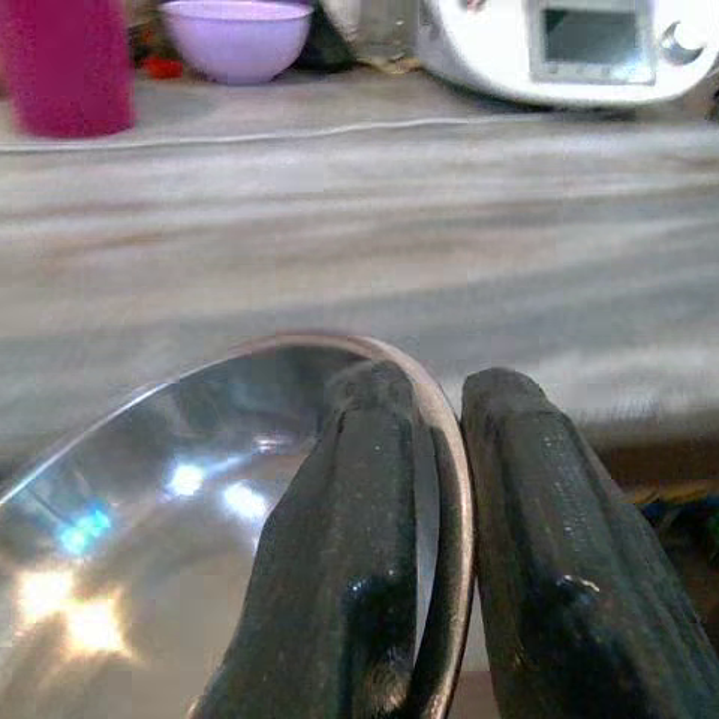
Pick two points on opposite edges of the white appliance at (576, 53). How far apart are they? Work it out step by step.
True size ~ 29.5 cm
Opposite edges: (417, 53), (718, 53)
Size in pixels = 718 - 417 = 301 px
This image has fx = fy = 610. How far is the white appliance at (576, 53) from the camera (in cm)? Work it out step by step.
Distance from the camera = focal length * true size / size in pixels = 610 * 29.5 / 301 = 59.8 cm
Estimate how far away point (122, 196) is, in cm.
34.9
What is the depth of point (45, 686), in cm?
15.4
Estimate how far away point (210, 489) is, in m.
0.18
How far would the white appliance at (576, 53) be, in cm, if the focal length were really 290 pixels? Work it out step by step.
Distance from the camera = focal length * true size / size in pixels = 290 * 29.5 / 301 = 28.4 cm
